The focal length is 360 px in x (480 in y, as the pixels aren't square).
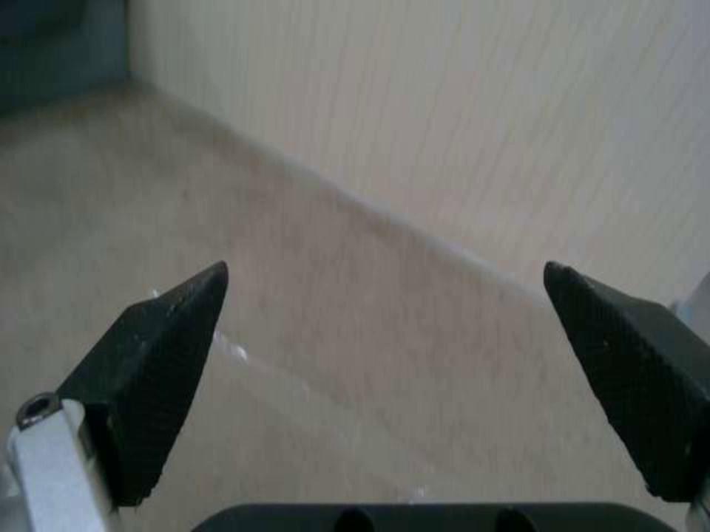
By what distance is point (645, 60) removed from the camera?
1.834 ft
